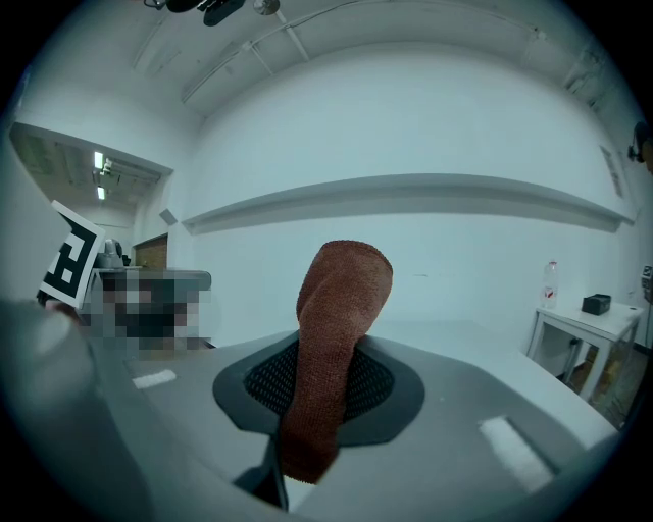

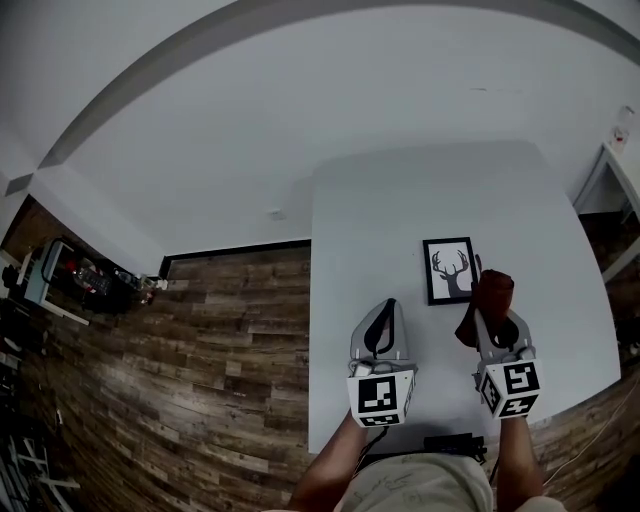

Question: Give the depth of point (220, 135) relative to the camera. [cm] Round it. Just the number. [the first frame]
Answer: 112

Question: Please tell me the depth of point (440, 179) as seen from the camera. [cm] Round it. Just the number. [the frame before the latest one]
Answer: 60

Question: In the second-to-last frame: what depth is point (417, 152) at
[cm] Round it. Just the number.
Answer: 58

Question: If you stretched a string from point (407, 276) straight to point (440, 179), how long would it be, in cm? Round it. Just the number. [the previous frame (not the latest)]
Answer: 51

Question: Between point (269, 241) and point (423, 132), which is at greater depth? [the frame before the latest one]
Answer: point (269, 241)

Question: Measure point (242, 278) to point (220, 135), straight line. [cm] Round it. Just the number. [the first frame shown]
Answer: 144

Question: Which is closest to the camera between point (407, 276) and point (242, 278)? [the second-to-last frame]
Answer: point (407, 276)

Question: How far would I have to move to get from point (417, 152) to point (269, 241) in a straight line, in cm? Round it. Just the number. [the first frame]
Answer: 101

